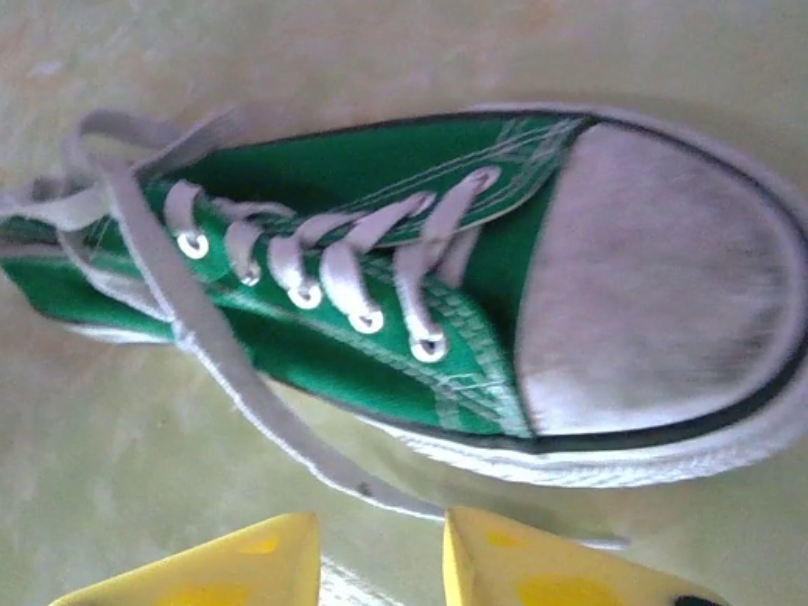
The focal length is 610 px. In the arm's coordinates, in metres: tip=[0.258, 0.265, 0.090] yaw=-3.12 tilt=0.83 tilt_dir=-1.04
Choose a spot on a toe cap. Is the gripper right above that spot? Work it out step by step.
Toe cap: pixel (662, 310)
Spot straight below the gripper: (522, 507)
Gap right in the image ≈ 0.043 m
Gap up in the image ≈ 0.037 m
Image right, in the arm's axes = (cos(yaw), sin(yaw)) = (cos(-3.12), sin(-3.12)) = (-1.000, -0.022)
Image up, in the arm's axes = (-sin(yaw), cos(yaw)) = (0.022, -1.000)
Move = gap right × image right + gap up × image up = 0.043 × (-1.000, -0.022) + 0.037 × (0.022, -1.000) = (-0.042, -0.038) m
New position = tip + move = (0.258, 0.265) + (-0.042, -0.038) = (0.216, 0.227) m
Distance to move = √((-0.042)² + (-0.038)²) = 0.057 m
Lined up (within 0.02 m)? 0.057 ≥ 0.02, so no
